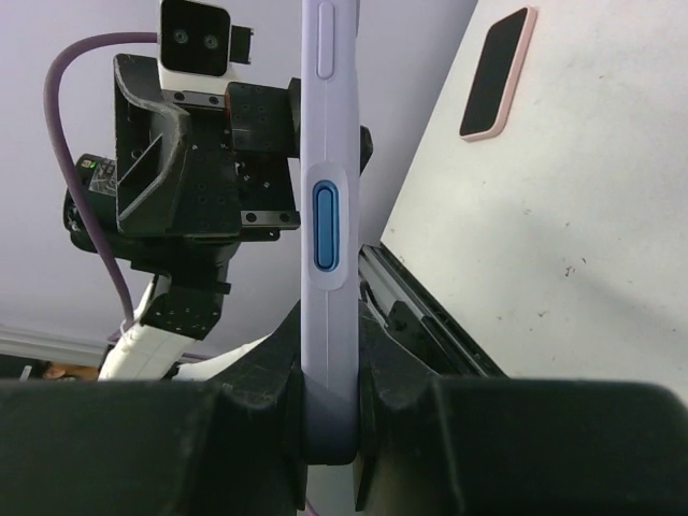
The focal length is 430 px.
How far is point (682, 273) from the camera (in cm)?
26.8
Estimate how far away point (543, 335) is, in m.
0.36
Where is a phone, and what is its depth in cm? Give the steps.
Location: (330, 124)
Opposite edges: (302, 232), (358, 232)
Size in the image = 358 - 302 = 56 px
Real size: about 1.2 cm
Depth = focal length * real size / size in the image = 430 * 1.2 / 56 = 9.2 cm
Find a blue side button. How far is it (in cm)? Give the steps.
Location: (326, 196)
Opposite edges: (326, 181), (326, 271)
Size in the image = 271 - 181 = 90 px
Real size: about 1.9 cm
Depth = focal length * real size / size in the image = 430 * 1.9 / 90 = 9.1 cm
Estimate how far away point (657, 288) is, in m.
0.28
